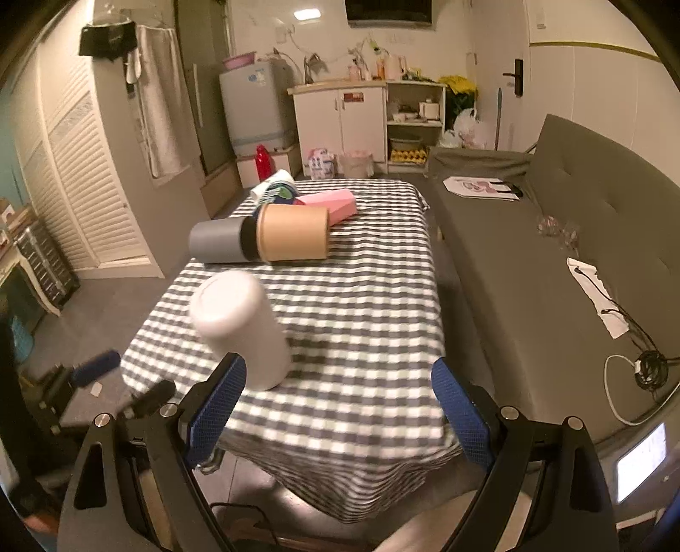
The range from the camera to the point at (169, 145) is 1.051 metres.
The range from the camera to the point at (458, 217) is 0.845 metres.
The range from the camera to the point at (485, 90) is 1.369 metres.
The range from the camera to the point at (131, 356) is 0.262 metres.
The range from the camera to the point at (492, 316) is 0.557 metres.
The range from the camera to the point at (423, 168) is 1.964 metres.
